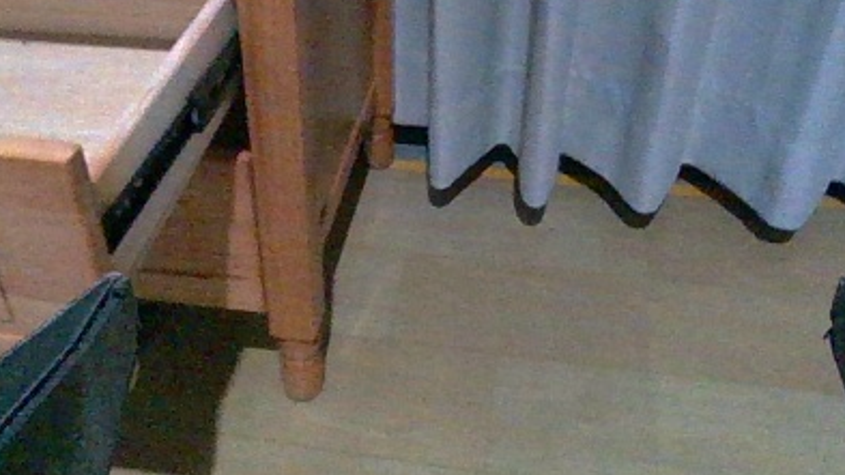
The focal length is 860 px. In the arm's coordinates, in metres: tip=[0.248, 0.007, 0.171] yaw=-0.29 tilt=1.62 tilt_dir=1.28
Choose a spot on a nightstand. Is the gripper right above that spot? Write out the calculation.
Nightstand: pixel (291, 20)
Spot straight below the gripper: below the image
Gap right in the image ≈ -0.085 m
Gap up in the image ≈ 0.415 m
Image right, in the arm's axes = (cos(yaw), sin(yaw)) = (cos(-0.29), sin(-0.29)) = (0.958, -0.286)
Image up, in the arm's axes = (-sin(yaw), cos(yaw)) = (0.286, 0.958)
Move = gap right × image right + gap up × image up = -0.085 × (0.958, -0.286) + 0.415 × (0.286, 0.958) = (0.037, 0.422) m
Goal = tip + move = (0.248, 0.007) + (0.037, 0.422) = (0.285, 0.429) m
Distance to move = √(0.037² + 0.422²) = 0.424 m
Lined up (within 0.02 m)? 0.424 ≥ 0.02, so no
